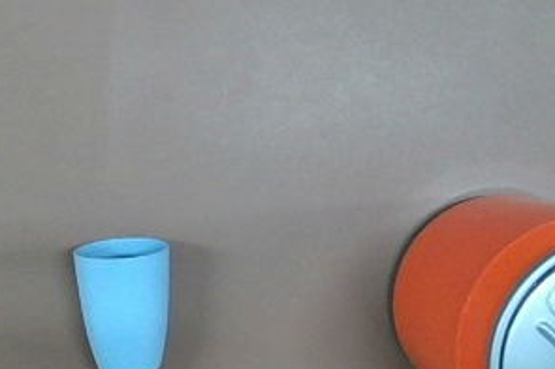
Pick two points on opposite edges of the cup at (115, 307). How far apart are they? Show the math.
Real span ≈ 7.2 cm
Opposite edges: (81, 307), (168, 307)
Apparent span = 168 − 81 = 87 px
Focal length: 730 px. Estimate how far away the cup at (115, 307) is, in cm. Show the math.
Depth = focal length × real span / apparent span = 730 × 7.2 / 87 = 60.4 cm
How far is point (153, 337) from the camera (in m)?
0.608
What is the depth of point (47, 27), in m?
0.620
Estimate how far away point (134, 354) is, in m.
0.605
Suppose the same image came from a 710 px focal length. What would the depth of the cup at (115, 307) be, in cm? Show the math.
Depth = focal length × real span / apparent span = 710 × 7.2 / 87 = 58.8 cm
